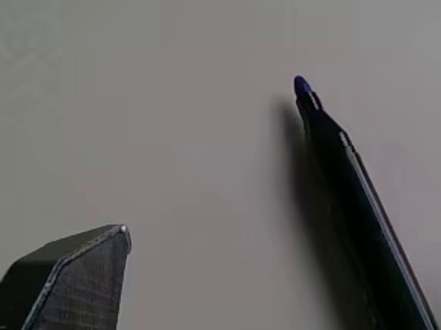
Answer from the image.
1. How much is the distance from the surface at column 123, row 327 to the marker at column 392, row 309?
4.6 cm
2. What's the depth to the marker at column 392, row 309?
9.7 cm
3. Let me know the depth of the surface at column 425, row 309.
9.6 cm
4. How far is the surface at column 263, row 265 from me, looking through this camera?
11.3 cm
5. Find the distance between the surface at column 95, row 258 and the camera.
8.3 cm
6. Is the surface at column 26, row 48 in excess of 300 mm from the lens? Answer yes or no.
No
